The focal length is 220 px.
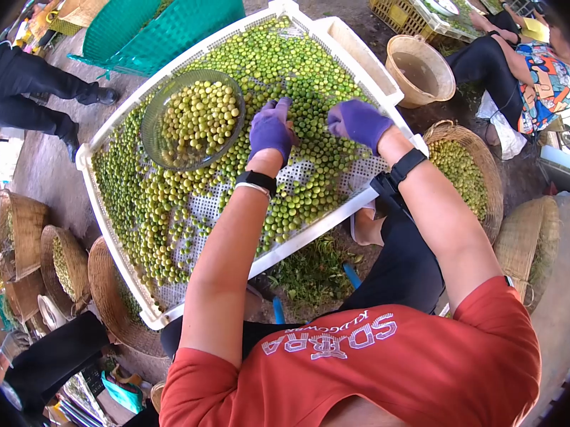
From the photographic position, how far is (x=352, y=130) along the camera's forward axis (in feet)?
1.071

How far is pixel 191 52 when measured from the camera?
1.425 ft

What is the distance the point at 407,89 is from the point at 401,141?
1.779ft

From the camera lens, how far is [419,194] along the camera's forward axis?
0.274 m

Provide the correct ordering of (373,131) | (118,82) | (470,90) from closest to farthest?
(373,131)
(470,90)
(118,82)

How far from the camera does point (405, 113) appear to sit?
2.463ft

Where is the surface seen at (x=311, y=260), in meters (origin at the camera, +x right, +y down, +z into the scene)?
(0.093, 0.166, 0.755)

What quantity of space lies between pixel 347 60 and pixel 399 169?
13.09 inches

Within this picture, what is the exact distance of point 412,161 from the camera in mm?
267

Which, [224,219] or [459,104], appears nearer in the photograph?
[224,219]

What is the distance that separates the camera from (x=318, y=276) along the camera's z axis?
0.756 metres

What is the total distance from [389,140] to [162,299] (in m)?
0.619

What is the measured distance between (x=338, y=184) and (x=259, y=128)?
20.3 centimetres

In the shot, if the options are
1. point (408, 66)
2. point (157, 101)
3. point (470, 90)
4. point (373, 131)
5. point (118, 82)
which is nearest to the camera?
point (373, 131)

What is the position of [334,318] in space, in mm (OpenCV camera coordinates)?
(75, 161, 301)

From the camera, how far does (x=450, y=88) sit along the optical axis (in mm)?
550

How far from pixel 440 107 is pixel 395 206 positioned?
85.2cm

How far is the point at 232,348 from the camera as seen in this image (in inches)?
9.47

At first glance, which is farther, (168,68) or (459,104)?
(459,104)

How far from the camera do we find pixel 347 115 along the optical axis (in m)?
0.325

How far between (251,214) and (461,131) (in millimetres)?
834

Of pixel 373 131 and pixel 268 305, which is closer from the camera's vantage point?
pixel 373 131

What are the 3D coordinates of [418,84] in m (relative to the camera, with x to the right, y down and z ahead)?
(0.542, -0.518, 0.646)
